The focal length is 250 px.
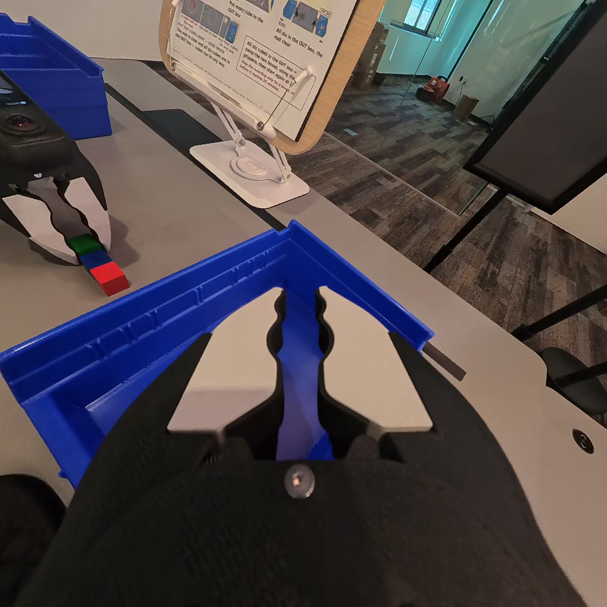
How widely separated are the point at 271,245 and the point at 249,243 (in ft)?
0.134

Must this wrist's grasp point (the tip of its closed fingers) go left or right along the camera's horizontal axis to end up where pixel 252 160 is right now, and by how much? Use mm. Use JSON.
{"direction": "left", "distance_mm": 108}

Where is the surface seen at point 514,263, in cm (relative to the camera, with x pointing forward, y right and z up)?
(215.8, 178.5, 34.2)

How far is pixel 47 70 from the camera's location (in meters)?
0.363

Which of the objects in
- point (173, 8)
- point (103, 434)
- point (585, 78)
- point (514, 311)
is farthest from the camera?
point (514, 311)

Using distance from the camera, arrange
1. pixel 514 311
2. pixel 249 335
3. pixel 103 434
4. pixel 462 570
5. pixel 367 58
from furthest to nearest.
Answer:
1. pixel 367 58
2. pixel 514 311
3. pixel 103 434
4. pixel 249 335
5. pixel 462 570

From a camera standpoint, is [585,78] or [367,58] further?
[367,58]

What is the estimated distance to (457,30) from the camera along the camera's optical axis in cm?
490.0

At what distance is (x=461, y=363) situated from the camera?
0.394 metres

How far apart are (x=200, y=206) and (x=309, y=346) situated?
0.307 metres

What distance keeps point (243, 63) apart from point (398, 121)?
446.9 cm

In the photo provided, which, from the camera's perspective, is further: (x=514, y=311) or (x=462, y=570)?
(x=514, y=311)

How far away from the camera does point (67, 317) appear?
279 millimetres

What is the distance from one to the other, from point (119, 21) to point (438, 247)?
3248 millimetres

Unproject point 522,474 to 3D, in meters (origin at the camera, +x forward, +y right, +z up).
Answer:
(0.315, 0.271, -0.211)

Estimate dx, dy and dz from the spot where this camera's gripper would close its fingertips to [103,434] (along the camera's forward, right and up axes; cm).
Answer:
(8.2, -17.7, -12.4)

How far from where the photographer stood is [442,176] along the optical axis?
9.573 feet

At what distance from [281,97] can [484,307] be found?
1.848m

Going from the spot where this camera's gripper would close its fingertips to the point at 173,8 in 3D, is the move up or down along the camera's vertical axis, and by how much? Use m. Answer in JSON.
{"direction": "up", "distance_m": 0.426}

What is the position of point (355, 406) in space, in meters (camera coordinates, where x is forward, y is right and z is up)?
(0.069, 0.014, -0.028)

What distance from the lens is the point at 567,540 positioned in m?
0.296

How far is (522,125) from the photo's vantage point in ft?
1.797

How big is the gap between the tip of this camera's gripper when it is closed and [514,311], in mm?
2156

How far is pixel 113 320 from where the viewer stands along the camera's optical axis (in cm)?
20.2

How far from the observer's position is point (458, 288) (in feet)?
5.685

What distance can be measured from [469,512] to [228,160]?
62.5 cm

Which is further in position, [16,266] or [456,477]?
[16,266]
